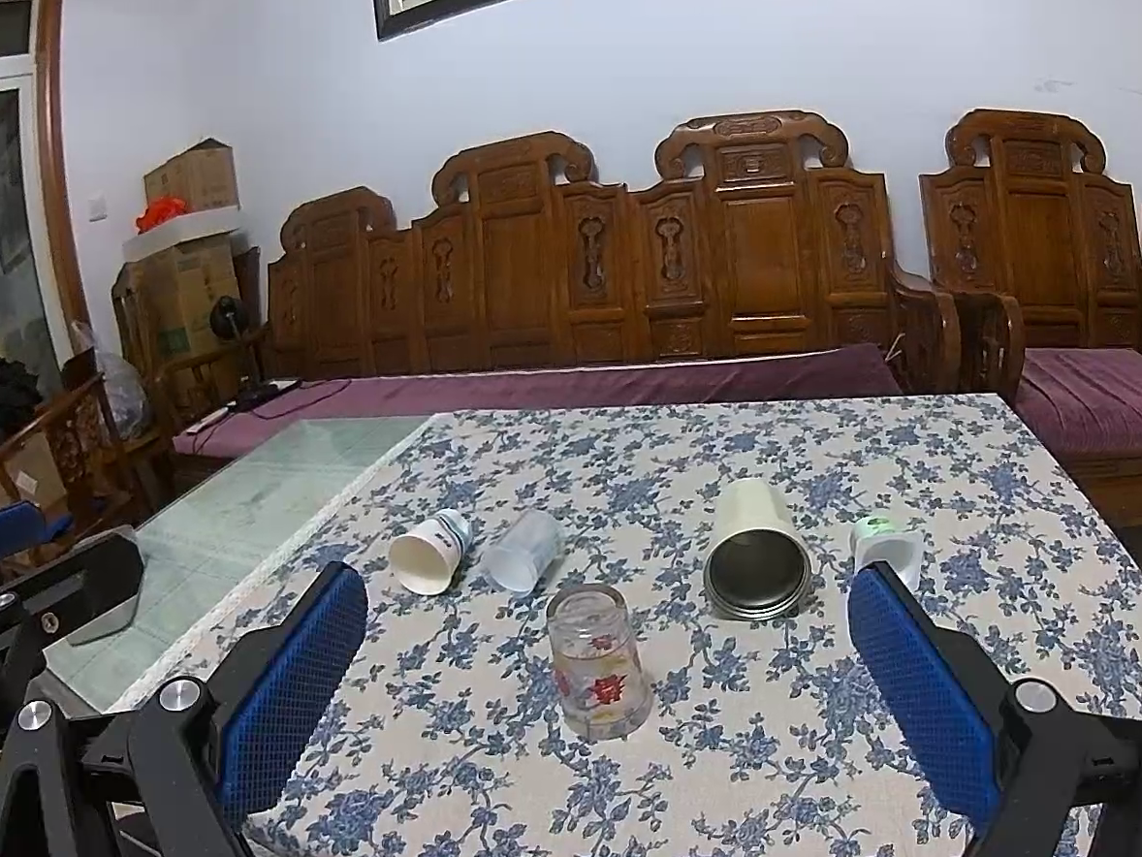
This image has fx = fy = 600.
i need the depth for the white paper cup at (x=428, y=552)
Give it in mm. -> 565 millimeters
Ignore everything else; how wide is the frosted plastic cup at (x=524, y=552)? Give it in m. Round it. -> 0.06 meters
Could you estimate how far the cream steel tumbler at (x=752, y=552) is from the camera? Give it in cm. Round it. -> 50 centimeters
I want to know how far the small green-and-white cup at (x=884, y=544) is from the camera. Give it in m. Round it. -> 0.47 meters
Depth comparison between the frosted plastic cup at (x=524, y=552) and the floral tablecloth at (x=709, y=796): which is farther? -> The frosted plastic cup
